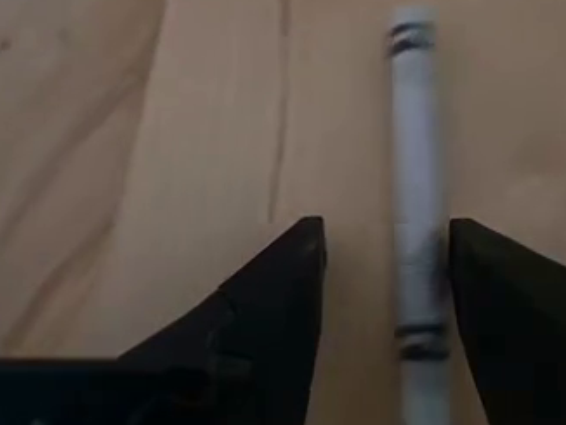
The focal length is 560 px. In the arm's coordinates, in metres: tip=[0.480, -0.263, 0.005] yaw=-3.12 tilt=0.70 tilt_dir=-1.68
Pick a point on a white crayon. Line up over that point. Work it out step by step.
White crayon: pixel (415, 181)
Spot straight below the gripper: (394, 250)
Error right in the picture ≈ 0.002 m
Error up in the picture ≈ 0.011 m
Picture right, in the arm's axes = (cos(yaw), sin(yaw)) = (cos(-3.12), sin(-3.12)) = (-1.000, -0.022)
Picture up, in the arm's axes = (-sin(yaw), cos(yaw)) = (0.022, -1.000)
Move = error right · picture right + error up · picture up = 0.002 · (-1.000, -0.022) + 0.011 · (0.022, -1.000) = (-0.002, -0.011) m
Target = tip + move = (0.480, -0.263) + (-0.002, -0.011) = (0.478, -0.274) m
Distance to move = √((-0.002)² + (-0.011)²) = 0.011 m
Lined up before moving (within 0.02 m)? 0.011 < 0.02, so yes
